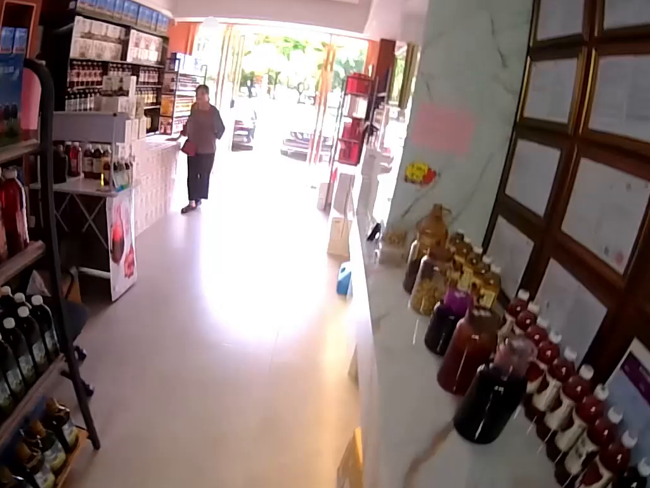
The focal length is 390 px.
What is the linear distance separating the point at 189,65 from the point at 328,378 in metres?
4.566

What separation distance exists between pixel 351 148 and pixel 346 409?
9.644 feet

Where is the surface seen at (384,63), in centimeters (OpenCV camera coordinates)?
(65.7, -197.3, 392.0)

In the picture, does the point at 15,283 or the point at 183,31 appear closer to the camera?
the point at 15,283

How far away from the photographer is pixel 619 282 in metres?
0.859

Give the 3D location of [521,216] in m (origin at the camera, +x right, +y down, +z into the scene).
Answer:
(0.811, -0.118, 1.469)

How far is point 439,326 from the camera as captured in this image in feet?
3.890

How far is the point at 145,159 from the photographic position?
3.255 metres

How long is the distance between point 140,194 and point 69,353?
2.444 meters

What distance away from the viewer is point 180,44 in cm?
437.7

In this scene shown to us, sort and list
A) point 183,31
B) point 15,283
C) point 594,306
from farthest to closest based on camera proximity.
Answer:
point 183,31, point 15,283, point 594,306

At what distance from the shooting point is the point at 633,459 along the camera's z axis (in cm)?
53.6

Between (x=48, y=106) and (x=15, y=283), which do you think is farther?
(x=15, y=283)

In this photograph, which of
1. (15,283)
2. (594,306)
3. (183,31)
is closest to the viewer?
(594,306)

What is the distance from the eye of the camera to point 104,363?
1.812m

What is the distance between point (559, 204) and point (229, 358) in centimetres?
180.1

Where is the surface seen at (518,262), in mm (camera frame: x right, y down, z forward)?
(786, 68, 1451)

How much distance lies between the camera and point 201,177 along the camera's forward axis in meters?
4.154

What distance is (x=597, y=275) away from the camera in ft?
3.184

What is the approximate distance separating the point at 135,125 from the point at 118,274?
4.402 feet

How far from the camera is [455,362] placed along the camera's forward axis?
3.367ft

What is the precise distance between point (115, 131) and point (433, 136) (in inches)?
69.36
